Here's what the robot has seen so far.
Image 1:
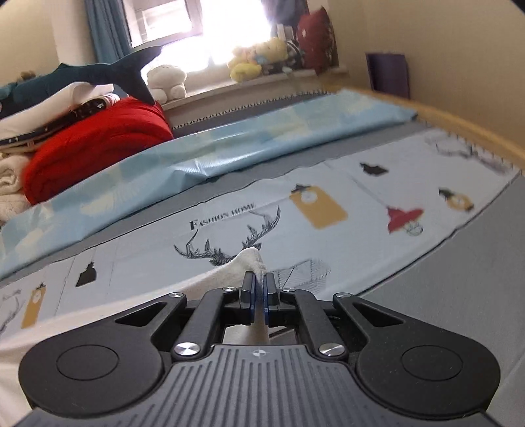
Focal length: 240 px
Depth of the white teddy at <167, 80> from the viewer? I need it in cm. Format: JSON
{"value_cm": 104.0}
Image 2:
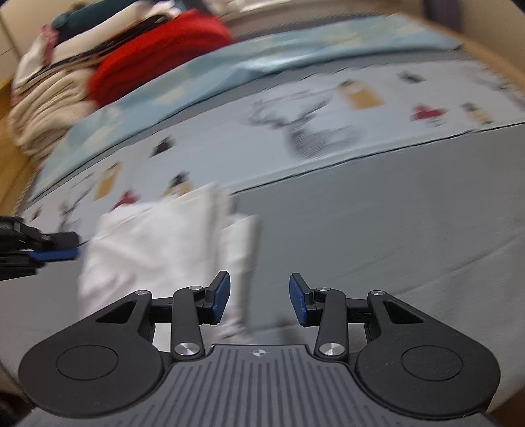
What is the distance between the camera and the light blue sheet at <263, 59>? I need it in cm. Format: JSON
{"value_cm": 61.3}
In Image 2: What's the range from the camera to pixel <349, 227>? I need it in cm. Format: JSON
{"value_cm": 27.2}
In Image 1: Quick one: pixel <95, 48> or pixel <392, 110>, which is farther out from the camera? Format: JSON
{"value": "pixel <95, 48>"}
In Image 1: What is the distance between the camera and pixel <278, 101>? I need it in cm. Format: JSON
{"value_cm": 113.2}
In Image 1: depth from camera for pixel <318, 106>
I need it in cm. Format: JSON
{"value_cm": 77.9}
